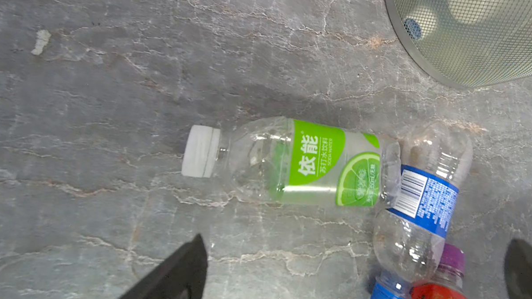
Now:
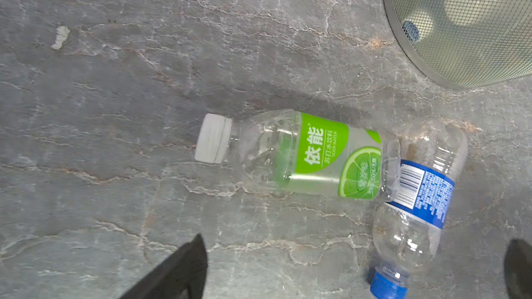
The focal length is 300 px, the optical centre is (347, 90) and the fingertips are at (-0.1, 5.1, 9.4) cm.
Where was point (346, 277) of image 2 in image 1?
[346, 287]
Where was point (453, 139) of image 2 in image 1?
[457, 143]
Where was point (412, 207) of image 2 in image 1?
[414, 216]
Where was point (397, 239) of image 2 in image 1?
[399, 247]
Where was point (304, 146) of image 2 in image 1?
[298, 156]
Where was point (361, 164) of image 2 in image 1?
[359, 171]
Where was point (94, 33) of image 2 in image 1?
[77, 37]
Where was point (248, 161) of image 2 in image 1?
[238, 174]
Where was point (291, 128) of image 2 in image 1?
[284, 135]
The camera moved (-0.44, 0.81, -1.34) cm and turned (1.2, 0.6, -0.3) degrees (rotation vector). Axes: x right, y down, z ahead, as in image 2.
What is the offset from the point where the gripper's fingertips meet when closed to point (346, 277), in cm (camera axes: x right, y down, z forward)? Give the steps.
Match in image 1: (346, 287)
Lens distortion: small
With the camera's turn undone = (346, 287) rotated by (-1.2, -0.6, 0.3) degrees = (342, 296)
Shift in y = 296 - 277 = 19 px
Pixels from centre = 296 - 90 = 206 px
Depth = (focal length * move down - pixels from centre * move ahead) / shift = (300 * 0.81 - 206 * (-1.34)) / 19 = (243 - (-276.04)) / 19 = 519.04 / 19 = 27.3 cm
Right of the camera ~ -0.1 cm
Down from the camera ~ 16.0 cm
From the fingertips = (right, down, depth) - fingertips = (-0.1, 16.0, 27.3) - (-0.1, 5.1, 9.4) = (0.0, 10.9, 17.9) cm
Between the fingers? no
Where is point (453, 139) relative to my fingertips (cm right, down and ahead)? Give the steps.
Match in image 1: (457, 143)
Lens distortion: small
With the camera's turn undone = (457, 143) rotated by (-1.2, -0.6, 0.3) degrees = (454, 150)
Shift in y = 150 - 139 = 11 px
Pixels from centre = 150 - 90 = 60 px
Depth = (focal length * move down - pixels from centre * move ahead) / shift = (300 * 0.81 - 60 * (-1.34)) / 11 = (243 - (-80.4)) / 11 = 323.4 / 11 = 29.4 cm
Right of the camera ~ 10.4 cm
Down from the camera ~ 4.5 cm
From the fingertips = (right, down, depth) - fingertips = (10.4, 4.5, 29.4) - (-0.1, 5.1, 9.4) = (10.5, -0.6, 20.0) cm
Between the fingers? no
